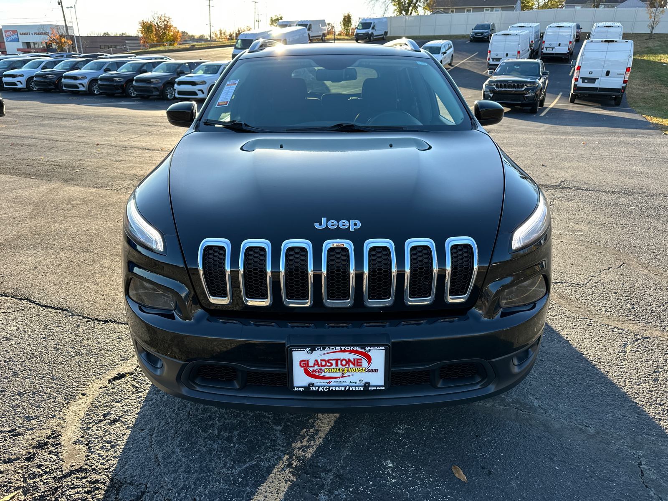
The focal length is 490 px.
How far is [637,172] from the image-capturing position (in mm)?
7941

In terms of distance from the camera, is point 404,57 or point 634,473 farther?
point 404,57

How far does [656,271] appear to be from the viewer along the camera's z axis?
14.3ft

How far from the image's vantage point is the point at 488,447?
2.35 metres

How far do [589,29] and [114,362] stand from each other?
57.9m

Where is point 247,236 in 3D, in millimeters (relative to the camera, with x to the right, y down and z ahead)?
(-352, -55, 1994)

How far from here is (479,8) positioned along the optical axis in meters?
70.4

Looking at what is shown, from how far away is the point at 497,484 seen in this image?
214 cm

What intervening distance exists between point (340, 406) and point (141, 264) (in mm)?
1038

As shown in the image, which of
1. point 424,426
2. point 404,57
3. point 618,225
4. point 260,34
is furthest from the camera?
point 260,34

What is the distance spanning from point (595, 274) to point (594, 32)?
76.9 feet

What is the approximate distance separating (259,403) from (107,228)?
409 centimetres

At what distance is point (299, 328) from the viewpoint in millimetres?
1955

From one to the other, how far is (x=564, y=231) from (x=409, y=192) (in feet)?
12.2

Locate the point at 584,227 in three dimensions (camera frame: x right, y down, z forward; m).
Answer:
(2.76, -0.25, 5.40)

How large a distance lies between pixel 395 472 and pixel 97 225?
178 inches

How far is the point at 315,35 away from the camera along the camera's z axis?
4925 cm

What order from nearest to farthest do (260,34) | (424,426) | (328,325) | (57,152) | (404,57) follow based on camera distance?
(328,325)
(424,426)
(404,57)
(57,152)
(260,34)

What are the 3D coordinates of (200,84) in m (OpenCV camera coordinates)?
(-5.21, -6.48, 19.17)

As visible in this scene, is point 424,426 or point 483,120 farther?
point 483,120

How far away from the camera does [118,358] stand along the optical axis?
3049 mm

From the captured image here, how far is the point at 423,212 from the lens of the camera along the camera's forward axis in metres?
2.09

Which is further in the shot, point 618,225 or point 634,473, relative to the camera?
point 618,225
